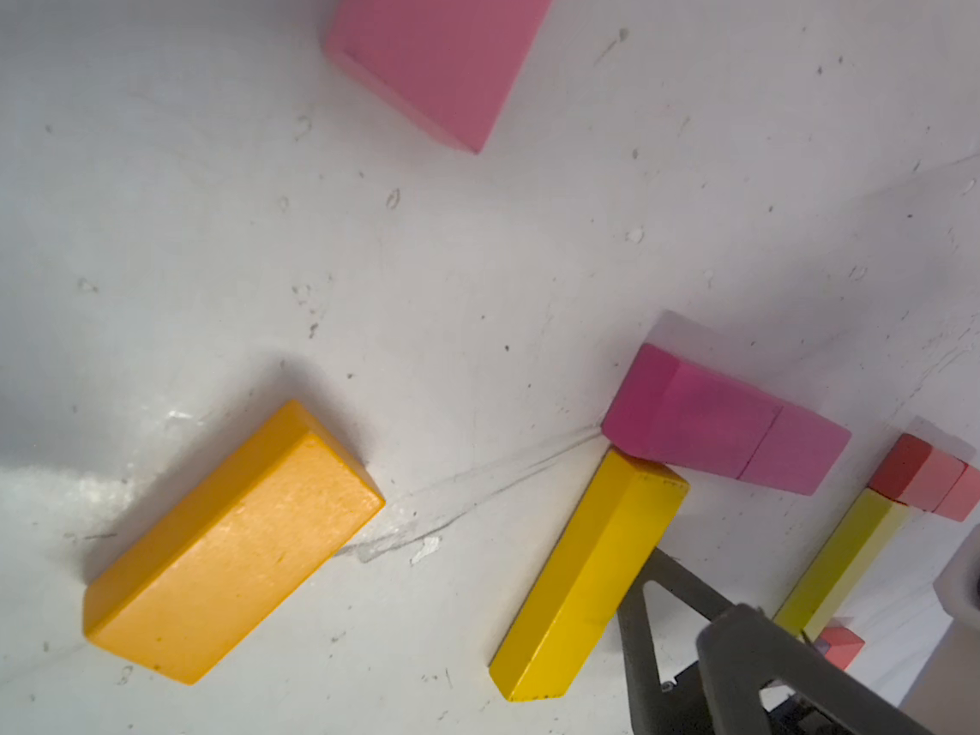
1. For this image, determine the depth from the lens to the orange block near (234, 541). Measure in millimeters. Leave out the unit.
121
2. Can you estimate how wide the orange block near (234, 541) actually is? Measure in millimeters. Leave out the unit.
31
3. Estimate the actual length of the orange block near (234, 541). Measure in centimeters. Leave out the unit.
6.2
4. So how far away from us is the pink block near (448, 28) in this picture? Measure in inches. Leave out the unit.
3.6
